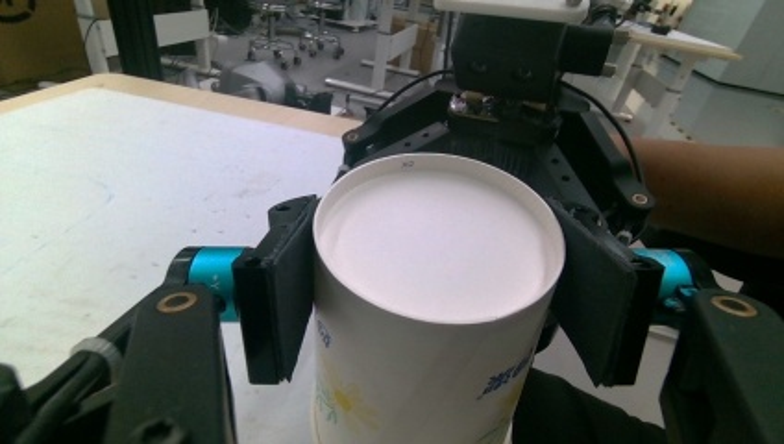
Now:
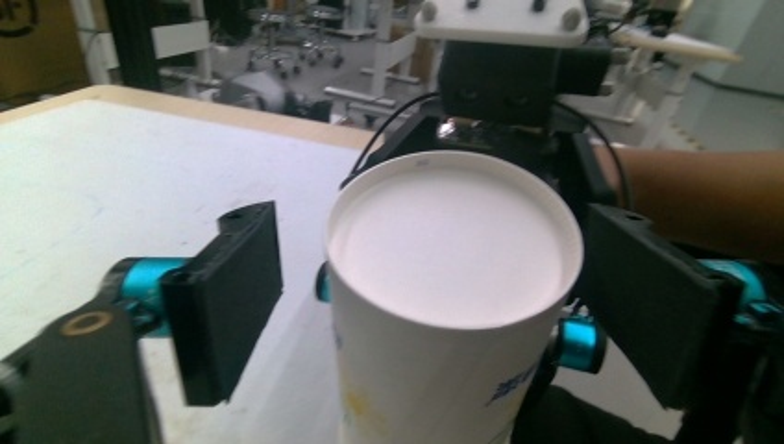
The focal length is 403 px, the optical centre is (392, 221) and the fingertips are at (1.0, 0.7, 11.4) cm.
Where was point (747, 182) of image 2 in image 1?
[744, 179]
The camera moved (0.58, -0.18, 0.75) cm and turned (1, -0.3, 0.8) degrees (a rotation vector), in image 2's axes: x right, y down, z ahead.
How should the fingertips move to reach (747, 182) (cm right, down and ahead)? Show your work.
Same point in image 1: (744, 179)
Lens distortion: small
Corrected for the turn = (744, 179) rotated by (-1, 0.3, -0.8) degrees = (747, 181)
Parallax in y = 181 − 182 = -1 px, too small to triangulate
Estimated depth ≈ 26.0 cm
Right of the camera ≈ 23.2 cm
Down from the camera ≈ -2.6 cm
From the fingertips = (right, down, depth) − fingertips = (23.2, -2.6, 26.0) − (1.0, 0.7, 11.4) = (22.2, -3.3, 14.6) cm
Would closing now pinch that exact spot? no
